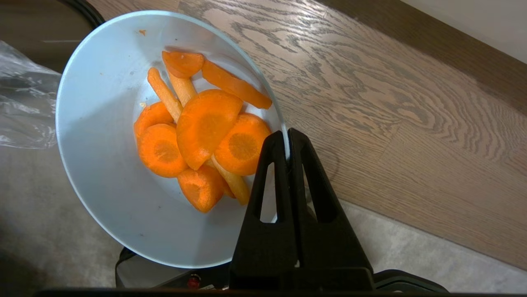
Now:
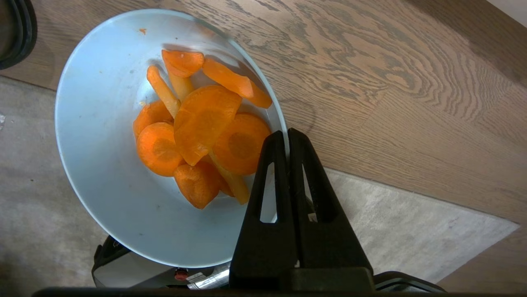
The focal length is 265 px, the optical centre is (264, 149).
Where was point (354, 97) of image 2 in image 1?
[368, 130]
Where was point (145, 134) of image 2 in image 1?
moved
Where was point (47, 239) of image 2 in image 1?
[82, 251]
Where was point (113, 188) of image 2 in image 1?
moved
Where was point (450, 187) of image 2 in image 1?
[488, 237]
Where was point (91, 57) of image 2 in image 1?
moved
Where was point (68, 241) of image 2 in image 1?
[99, 257]
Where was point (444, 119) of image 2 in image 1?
[465, 157]
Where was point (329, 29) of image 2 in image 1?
[341, 68]
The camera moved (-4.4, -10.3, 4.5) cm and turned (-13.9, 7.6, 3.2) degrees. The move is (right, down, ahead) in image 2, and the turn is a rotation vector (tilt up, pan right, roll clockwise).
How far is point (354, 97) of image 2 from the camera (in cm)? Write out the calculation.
Same point in image 1: (368, 130)
Lens distortion: small
Corrected for the turn = (368, 130) rotated by (13.9, -7.6, -3.2) degrees = (330, 60)
Shift in y = 60 - 97 = -37 px
Pixels from centre = 60 - 149 = -89 px
Depth = (focal length * move down - pixels from centre * move ahead) / shift = (265 * (-10.3) - (-89) * 4.5) / (-37) = (-2729.5 - (-400.5)) / (-37) = -2329 / (-37) = 62.9 cm
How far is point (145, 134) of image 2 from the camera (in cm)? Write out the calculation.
Same point in image 1: it moved, so can't triangulate
Depth ≈ 15.7 cm
